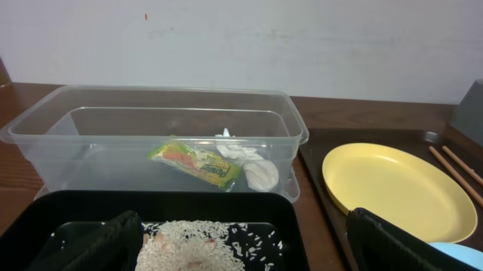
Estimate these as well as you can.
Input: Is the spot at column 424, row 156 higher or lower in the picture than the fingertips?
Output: higher
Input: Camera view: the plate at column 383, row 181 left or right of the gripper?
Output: right
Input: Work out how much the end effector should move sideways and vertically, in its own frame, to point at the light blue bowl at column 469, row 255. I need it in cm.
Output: 20.2 cm right and 12.0 cm down
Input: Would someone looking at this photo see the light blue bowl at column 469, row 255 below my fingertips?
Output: yes
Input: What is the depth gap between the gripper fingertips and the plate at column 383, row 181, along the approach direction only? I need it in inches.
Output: 8.7 in
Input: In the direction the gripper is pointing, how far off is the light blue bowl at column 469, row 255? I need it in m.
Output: 0.078 m
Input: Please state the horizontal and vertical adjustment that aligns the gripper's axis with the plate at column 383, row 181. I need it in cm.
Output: 20.4 cm right and 14.4 cm down
